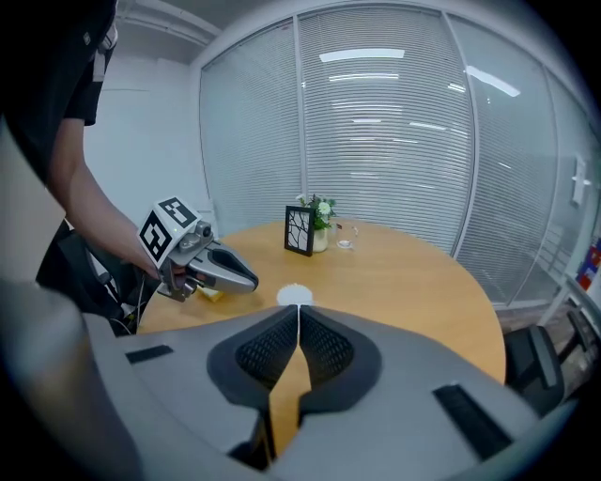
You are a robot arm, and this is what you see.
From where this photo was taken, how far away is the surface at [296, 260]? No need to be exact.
43 cm

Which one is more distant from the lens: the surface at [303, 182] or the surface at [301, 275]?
The surface at [303, 182]

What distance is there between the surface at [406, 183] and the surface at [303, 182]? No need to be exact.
64 cm

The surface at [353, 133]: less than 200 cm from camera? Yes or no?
Yes

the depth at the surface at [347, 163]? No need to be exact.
78 cm

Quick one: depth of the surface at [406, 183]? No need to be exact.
70 cm

